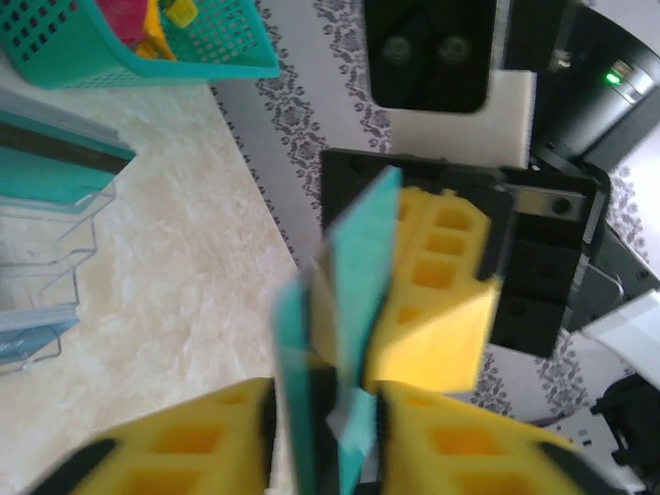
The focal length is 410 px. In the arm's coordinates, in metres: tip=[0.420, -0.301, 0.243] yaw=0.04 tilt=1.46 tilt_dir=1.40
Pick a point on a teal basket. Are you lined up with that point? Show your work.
Teal basket: pixel (60, 43)
Spot straight below the gripper: (326, 399)
Error right in the image ~ -0.102 m
Error up in the image ~ 0.245 m
Image right, in the arm's axes = (cos(yaw), sin(yaw)) = (cos(0.04), sin(0.04)) = (0.999, 0.040)
Image up, in the arm's axes = (-sin(yaw), cos(yaw)) = (-0.040, 0.999)
Move = error right * image right + error up * image up = -0.102 * (0.999, 0.040) + 0.245 * (-0.040, 0.999) = (-0.112, 0.241) m
Target = tip + move = (0.420, -0.301) + (-0.112, 0.241) = (0.308, -0.060) m
Distance to move = sqrt((-0.112)**2 + 0.241**2) = 0.266 m
Lined up (within 0.02 m)? 0.266 >= 0.02, so no
